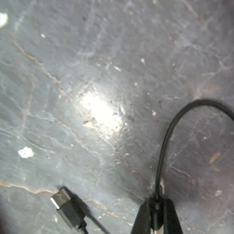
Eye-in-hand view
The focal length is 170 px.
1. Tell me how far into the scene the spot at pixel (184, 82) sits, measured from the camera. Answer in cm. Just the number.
6.8
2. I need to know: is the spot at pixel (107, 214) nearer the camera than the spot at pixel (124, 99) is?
no
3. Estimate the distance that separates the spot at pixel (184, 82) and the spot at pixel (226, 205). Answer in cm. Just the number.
7.0
